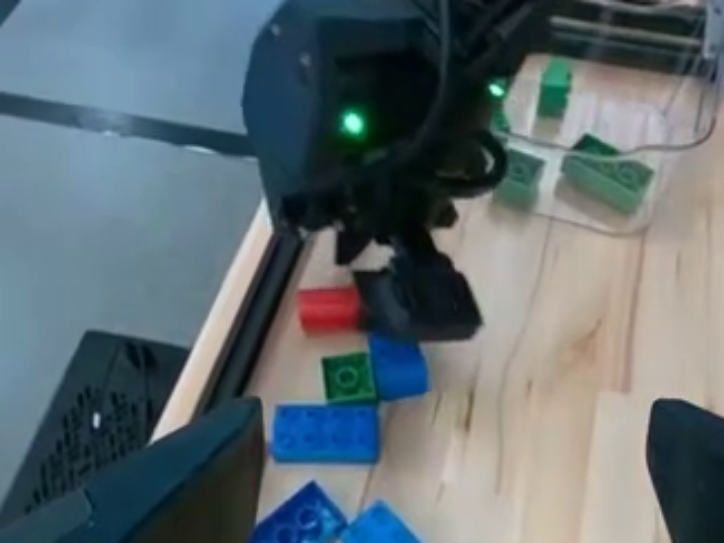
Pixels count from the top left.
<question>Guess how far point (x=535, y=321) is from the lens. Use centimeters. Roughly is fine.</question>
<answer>50</answer>
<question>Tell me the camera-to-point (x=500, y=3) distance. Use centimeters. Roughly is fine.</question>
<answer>31</answer>
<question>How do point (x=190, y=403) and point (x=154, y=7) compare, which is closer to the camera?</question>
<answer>point (x=190, y=403)</answer>
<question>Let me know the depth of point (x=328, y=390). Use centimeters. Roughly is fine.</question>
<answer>46</answer>
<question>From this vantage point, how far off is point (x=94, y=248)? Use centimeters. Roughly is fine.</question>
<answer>161</answer>
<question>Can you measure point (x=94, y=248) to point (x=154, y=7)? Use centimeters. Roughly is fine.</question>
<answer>82</answer>
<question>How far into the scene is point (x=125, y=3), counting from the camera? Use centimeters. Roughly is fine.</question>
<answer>208</answer>
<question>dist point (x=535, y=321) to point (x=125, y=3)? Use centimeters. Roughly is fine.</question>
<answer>193</answer>
